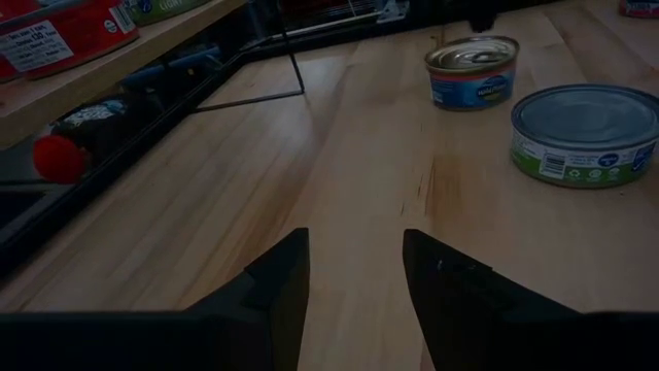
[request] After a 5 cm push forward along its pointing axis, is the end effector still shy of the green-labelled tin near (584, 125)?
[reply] yes
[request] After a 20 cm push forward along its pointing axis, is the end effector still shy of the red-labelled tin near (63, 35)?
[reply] no
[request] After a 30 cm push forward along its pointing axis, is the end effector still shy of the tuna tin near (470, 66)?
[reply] no
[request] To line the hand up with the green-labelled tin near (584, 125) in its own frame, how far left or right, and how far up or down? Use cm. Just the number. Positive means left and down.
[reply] -15.2, -2.1
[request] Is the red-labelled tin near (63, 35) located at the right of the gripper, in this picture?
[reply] no
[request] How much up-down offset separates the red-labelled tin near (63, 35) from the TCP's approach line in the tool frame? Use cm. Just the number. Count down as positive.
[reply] -7.5
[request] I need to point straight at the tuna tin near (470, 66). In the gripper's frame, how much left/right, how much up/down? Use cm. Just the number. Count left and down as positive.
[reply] -11.8, -5.7
